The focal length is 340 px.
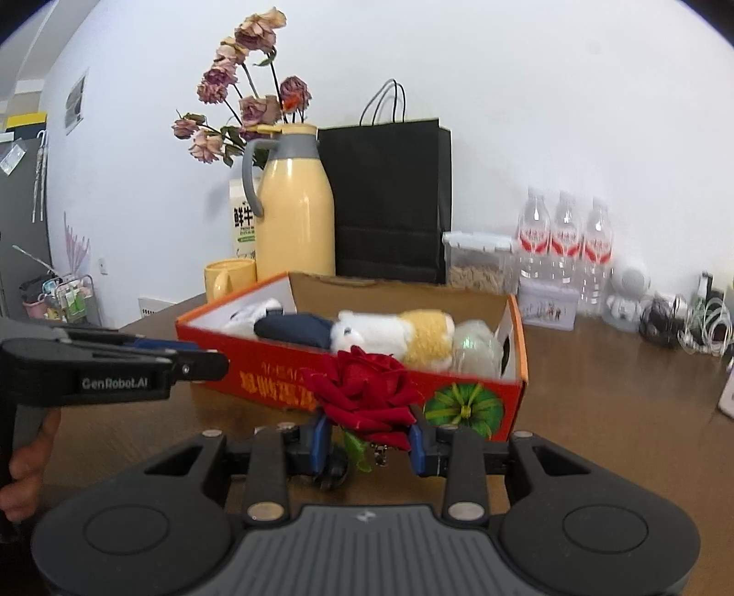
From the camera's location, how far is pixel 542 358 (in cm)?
40.7

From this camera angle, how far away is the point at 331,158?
60.0cm

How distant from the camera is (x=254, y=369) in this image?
292 millimetres

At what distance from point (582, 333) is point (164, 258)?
49.75 inches

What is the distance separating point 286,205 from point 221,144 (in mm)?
258

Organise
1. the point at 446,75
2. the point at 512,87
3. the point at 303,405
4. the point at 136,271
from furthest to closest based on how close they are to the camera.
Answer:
the point at 136,271 → the point at 446,75 → the point at 512,87 → the point at 303,405

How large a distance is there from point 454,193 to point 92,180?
1.702 metres

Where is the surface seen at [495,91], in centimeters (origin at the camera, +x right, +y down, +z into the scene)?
(24.9, -46.7, 51.1)

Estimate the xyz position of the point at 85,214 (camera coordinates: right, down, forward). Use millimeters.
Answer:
(-1499, -617, 1271)

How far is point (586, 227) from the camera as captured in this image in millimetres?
516

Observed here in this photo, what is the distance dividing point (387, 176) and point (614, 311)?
19.55 inches

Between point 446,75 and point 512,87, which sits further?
point 446,75

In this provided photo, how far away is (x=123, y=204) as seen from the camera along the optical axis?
1.088 metres

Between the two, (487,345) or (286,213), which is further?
(286,213)

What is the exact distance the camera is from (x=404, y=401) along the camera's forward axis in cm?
12.7

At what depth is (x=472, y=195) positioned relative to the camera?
0.612 meters

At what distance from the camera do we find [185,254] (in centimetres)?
100.6

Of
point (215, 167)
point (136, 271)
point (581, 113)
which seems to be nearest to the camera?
point (581, 113)

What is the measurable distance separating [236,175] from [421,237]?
0.587 metres

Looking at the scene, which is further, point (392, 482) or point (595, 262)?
point (595, 262)

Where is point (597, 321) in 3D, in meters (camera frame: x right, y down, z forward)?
(0.434, -0.017, 0.538)

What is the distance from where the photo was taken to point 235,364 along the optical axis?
0.298m

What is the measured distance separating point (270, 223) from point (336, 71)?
1.447ft
